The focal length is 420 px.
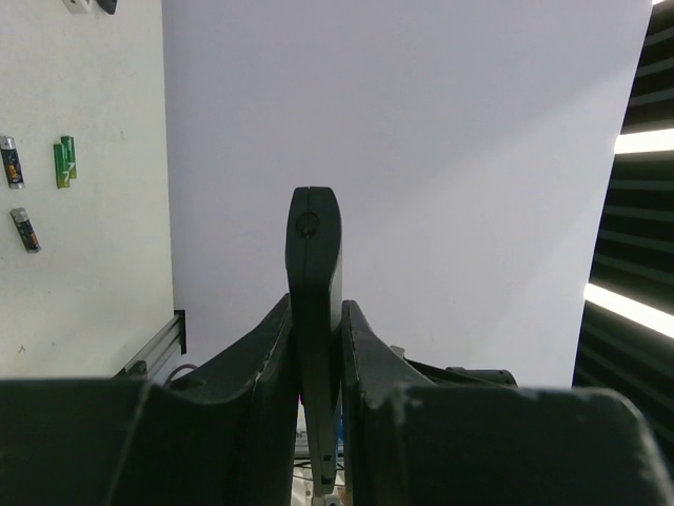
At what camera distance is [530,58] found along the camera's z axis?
787mm

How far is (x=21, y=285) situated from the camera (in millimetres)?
365

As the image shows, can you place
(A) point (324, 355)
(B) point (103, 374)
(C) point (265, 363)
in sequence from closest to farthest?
(C) point (265, 363) → (A) point (324, 355) → (B) point (103, 374)

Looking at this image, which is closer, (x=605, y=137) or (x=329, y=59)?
(x=329, y=59)

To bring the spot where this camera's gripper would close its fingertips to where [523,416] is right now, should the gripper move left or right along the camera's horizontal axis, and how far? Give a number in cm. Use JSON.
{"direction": "right", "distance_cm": 2.0}

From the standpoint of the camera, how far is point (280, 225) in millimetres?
808

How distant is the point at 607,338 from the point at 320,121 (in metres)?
2.107

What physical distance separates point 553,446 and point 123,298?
2.059 feet

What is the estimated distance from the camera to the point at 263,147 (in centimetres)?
77.7

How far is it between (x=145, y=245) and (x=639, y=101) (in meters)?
2.113

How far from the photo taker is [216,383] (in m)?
0.074

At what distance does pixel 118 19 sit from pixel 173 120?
0.224 meters

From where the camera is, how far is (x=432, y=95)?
78.5cm

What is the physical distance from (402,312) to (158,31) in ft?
2.249

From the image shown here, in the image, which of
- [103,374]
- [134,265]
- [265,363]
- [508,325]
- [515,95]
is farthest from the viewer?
[508,325]

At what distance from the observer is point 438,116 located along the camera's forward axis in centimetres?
79.5

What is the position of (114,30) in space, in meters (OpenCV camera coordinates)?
(-0.285, -0.293, 0.528)

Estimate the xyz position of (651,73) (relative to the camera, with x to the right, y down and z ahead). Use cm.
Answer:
(134.2, -78.2, 173.7)

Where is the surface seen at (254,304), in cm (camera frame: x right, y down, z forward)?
(-16.2, 9.3, 83.4)

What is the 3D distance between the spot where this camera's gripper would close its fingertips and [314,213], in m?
0.053

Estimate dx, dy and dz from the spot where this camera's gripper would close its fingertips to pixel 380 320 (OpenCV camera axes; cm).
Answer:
(10.1, 11.5, 72.2)

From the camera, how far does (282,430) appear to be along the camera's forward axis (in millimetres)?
94

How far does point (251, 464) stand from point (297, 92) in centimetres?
78.1

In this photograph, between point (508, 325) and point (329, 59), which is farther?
point (508, 325)

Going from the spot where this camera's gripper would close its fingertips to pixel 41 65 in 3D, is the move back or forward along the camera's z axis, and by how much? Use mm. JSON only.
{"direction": "forward", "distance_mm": 237}

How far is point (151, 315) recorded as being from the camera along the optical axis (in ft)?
2.236

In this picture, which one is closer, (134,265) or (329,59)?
(134,265)
